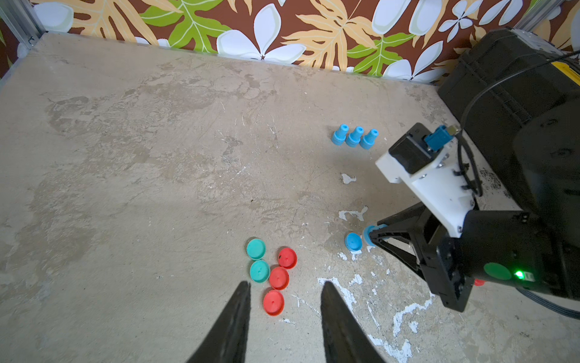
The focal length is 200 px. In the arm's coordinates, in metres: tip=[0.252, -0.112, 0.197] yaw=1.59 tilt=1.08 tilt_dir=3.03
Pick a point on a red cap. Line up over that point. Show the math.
Red cap: at (272, 299)
Going straight down, the gripper lands at: (251, 313)
Gap right in the image: about 0.025 m
Gap up in the image: about 0.015 m
Image right, in the arm's axes = (cos(yaw), sin(yaw)) = (cos(1.59), sin(1.59)) = (-0.019, 1.000)
Image up, in the arm's axes = (-sin(yaw), cos(yaw)) = (-1.000, -0.019)
Move = gap right * image right + gap up * image up = 0.025 * (-0.019, 1.000) + 0.015 * (-1.000, -0.019) = (-0.015, 0.025) m
New position = tip + move = (0.252, -0.112) + (-0.015, 0.025) = (0.237, -0.087) m
Distance to move = sqrt((-0.015)^2 + 0.025^2) = 0.029 m
Lined up already (within 0.02 m)? 0.029 >= 0.02, so no
